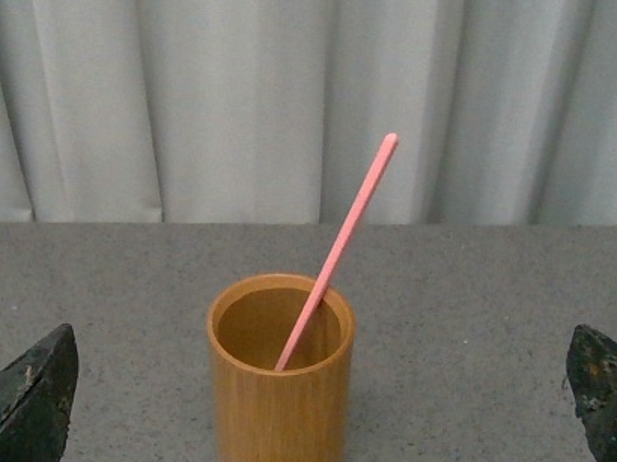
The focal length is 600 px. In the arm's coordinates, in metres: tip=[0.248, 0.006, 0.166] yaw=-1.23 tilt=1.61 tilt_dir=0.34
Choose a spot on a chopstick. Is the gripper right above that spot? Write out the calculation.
Chopstick: pixel (343, 235)
Where the gripper would land: below the image
Gap right in the image: about 0.034 m
Gap up in the image: about 0.210 m
Image right, in the arm's axes = (cos(yaw), sin(yaw)) = (cos(-1.23), sin(-1.23)) = (0.334, -0.942)
Image up, in the arm's axes = (-sin(yaw), cos(yaw)) = (0.942, 0.334)
Move = gap right * image right + gap up * image up = 0.034 * (0.334, -0.942) + 0.210 * (0.942, 0.334) = (0.209, 0.038) m
New position = tip + move = (0.248, 0.006) + (0.209, 0.038) = (0.457, 0.044) m
Length of the move = sqrt(0.209^2 + 0.038^2) = 0.212 m
Lined up (within 0.02 m)? 0.212 >= 0.02, so no
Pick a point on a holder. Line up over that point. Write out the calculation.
Holder: pixel (279, 441)
Where the gripper would land: below the image
Gap right in the image: about -0.004 m
Gap up in the image: about 0.144 m
Image right, in the arm's axes = (cos(yaw), sin(yaw)) = (cos(-1.23), sin(-1.23)) = (0.334, -0.942)
Image up, in the arm's axes = (-sin(yaw), cos(yaw)) = (0.942, 0.334)
Move = gap right * image right + gap up * image up = -0.004 * (0.334, -0.942) + 0.144 * (0.942, 0.334) = (0.134, 0.052) m
New position = tip + move = (0.248, 0.006) + (0.134, 0.052) = (0.382, 0.058) m
Length of the move = sqrt(0.134^2 + 0.052^2) = 0.144 m
Already lined up (within 0.02 m)? 0.144 >= 0.02, so no
